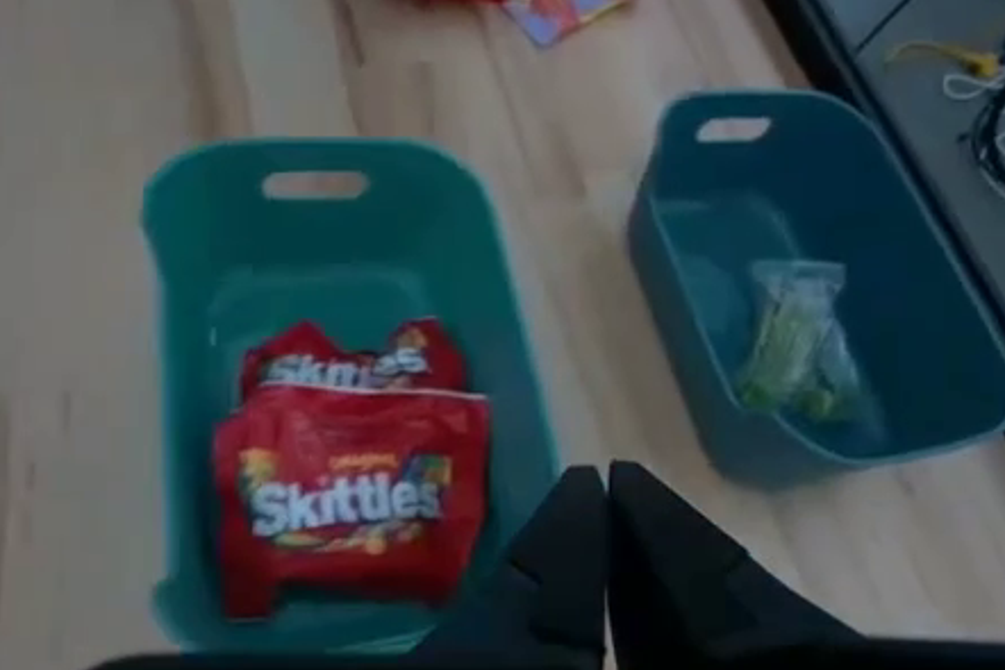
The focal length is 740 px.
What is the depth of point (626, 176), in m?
0.34
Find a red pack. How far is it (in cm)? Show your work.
Position in the image: (349, 464)
Endpoints: (223, 503), (485, 503)
Span in the image = 485 - 223 = 262 px
Real span ~ 7.6 cm
Depth = focal length * real span / span in the image = 740 * 7.6 / 262 = 21.5 cm
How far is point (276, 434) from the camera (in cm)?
21.4
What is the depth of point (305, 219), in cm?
25.9
